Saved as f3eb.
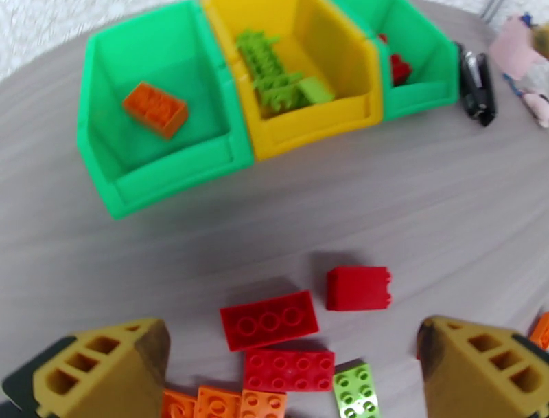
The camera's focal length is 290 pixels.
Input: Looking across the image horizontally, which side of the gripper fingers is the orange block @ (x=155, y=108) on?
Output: left
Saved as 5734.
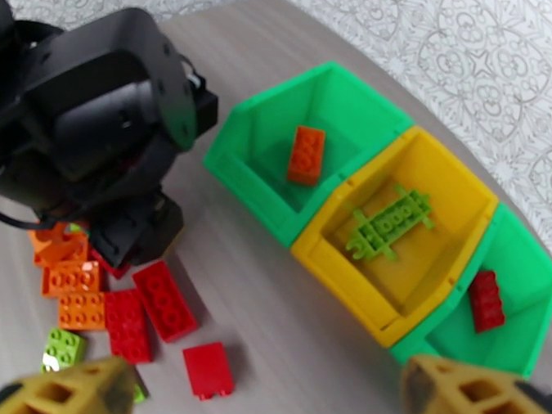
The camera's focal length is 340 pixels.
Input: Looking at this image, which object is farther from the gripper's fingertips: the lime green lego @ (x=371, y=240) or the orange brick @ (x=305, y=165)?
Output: orange brick
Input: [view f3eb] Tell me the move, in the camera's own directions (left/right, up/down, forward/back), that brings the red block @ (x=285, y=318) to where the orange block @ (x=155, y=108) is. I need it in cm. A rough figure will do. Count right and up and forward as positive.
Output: (-12, 17, 4)
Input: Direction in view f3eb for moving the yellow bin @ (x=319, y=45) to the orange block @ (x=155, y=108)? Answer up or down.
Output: down
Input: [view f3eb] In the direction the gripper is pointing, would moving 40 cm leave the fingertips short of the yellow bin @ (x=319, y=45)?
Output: No.
